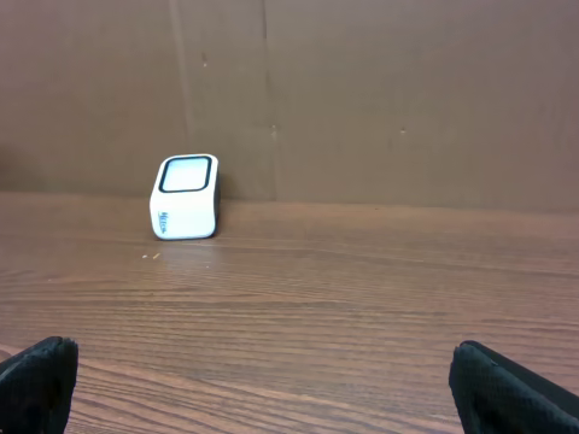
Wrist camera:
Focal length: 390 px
What's the camera depth reading for pixel x=489, y=271 in cm? Answer: I'd say 45.0 centimetres.
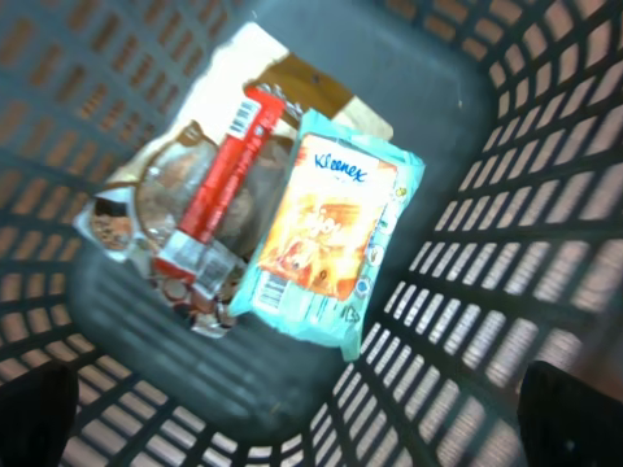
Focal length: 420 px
What's the camera depth reading for pixel x=573, y=319 in cm? Answer: I'd say 14.9 centimetres.
